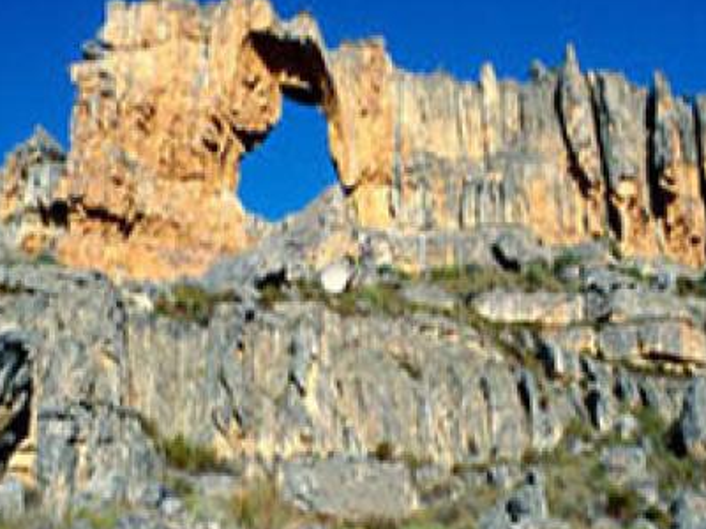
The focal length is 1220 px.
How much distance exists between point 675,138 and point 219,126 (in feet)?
59.5

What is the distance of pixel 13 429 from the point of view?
888cm

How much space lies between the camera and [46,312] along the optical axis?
802 inches

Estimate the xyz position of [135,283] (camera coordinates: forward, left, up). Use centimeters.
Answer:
(2987, 530, -45)

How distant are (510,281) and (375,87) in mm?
8894

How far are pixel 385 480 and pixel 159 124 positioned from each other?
16.6 metres

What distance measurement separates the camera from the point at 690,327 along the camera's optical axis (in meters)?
34.1

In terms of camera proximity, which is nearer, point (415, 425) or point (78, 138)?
point (415, 425)

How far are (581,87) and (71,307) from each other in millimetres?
28295

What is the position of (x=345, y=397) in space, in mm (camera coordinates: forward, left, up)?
(24532, 158, -2681)

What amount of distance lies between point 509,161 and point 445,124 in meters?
2.60

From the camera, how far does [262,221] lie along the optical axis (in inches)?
1632

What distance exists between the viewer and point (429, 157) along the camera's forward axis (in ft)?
136

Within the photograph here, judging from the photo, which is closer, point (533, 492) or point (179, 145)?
point (533, 492)

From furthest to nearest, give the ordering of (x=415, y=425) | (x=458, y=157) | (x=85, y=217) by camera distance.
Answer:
(x=458, y=157) → (x=85, y=217) → (x=415, y=425)

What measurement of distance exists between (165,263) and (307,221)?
186 inches

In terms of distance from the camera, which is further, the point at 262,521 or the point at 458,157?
the point at 458,157

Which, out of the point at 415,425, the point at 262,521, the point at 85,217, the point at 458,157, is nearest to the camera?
the point at 262,521

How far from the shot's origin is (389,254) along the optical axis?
3852 cm

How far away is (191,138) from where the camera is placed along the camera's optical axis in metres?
36.2

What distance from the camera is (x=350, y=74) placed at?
40.3 m

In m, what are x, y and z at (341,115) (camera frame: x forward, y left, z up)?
(39.65, 0.37, 4.87)

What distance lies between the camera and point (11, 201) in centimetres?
5146
